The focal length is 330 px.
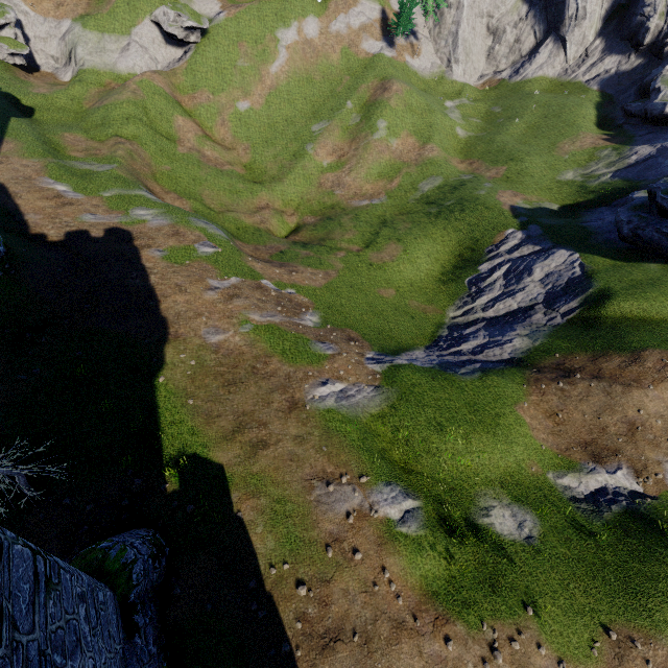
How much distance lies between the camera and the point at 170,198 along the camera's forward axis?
3591 centimetres

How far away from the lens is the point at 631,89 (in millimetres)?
50438

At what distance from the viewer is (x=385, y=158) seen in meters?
47.6

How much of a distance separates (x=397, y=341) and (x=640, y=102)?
52896 mm

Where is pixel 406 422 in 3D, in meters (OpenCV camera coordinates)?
(4.06, 4.93, 18.69)

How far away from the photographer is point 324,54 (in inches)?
2098

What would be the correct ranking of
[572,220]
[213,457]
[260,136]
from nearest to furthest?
[213,457]
[572,220]
[260,136]

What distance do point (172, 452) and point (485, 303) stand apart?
1102 inches

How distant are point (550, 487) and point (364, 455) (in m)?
9.33

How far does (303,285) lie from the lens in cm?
2978

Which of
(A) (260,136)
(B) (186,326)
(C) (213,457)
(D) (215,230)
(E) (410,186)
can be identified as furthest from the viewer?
(A) (260,136)

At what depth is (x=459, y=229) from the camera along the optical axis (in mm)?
38312

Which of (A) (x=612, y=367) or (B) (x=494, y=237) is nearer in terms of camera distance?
(A) (x=612, y=367)

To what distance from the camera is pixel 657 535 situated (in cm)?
1425

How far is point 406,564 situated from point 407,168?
155 feet

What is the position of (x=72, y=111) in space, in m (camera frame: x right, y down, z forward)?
(-31.90, -27.19, 40.75)

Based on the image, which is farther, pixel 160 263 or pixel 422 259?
pixel 422 259

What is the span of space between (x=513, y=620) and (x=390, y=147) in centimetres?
5182

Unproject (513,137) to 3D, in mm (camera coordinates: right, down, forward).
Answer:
(26663, -29306, 49750)

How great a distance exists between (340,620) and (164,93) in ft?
187

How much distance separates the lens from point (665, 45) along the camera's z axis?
48.0 m

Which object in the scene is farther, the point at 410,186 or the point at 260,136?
the point at 260,136

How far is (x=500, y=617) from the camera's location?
1218cm
